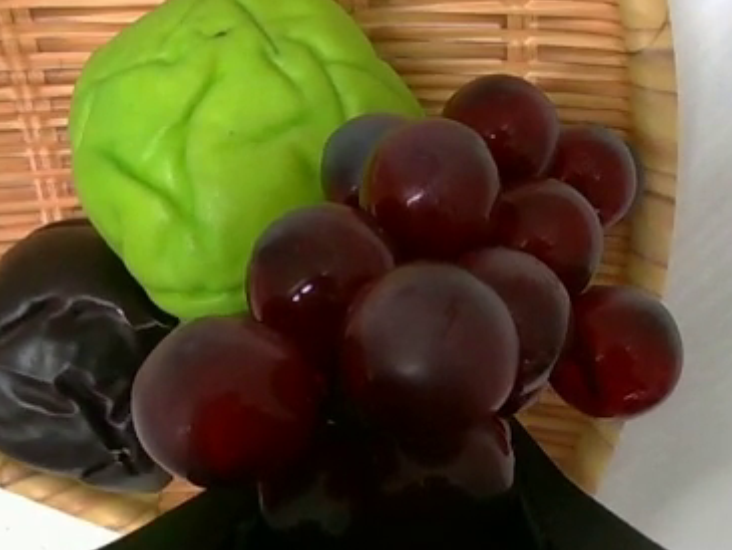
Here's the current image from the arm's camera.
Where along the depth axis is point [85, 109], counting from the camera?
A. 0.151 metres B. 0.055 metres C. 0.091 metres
A
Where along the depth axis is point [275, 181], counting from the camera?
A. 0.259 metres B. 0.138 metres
B
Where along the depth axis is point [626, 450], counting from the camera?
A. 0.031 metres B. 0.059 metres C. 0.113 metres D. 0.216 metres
D
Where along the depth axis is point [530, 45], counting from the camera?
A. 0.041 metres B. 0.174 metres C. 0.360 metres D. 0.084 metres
B
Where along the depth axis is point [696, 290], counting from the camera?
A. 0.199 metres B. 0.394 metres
A
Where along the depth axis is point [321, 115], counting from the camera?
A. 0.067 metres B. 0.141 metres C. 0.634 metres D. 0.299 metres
B
